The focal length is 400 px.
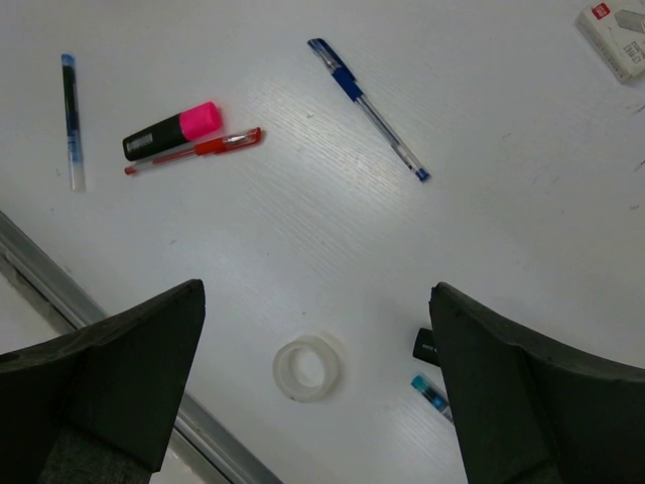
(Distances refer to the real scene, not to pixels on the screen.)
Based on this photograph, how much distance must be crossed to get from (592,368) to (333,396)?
288 mm

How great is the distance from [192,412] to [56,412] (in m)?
0.343

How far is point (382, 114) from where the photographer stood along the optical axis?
0.314m

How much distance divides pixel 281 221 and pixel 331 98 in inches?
4.35

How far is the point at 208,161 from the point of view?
0.362 metres

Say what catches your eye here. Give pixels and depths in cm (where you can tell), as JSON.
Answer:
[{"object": "pink highlighter", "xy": [173, 131], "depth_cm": 35.5}, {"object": "clear tape ring", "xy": [279, 369]}, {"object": "red pen", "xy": [192, 151], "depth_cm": 36.0}]

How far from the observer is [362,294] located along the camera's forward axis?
0.322 meters

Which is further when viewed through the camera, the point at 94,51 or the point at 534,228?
the point at 94,51

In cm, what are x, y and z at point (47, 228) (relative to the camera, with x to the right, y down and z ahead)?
(-30.9, -1.2, 42.6)

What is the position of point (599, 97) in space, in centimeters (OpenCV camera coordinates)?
(18.4, -9.7, 26.9)

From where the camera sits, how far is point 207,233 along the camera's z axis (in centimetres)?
36.4

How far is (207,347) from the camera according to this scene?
1.207ft

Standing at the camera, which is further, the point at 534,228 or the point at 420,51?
the point at 420,51

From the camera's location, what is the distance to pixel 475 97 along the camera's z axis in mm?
293

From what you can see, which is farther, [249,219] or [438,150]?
[249,219]

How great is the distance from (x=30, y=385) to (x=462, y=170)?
0.285m

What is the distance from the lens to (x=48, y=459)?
71 millimetres

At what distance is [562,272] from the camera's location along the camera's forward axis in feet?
0.911
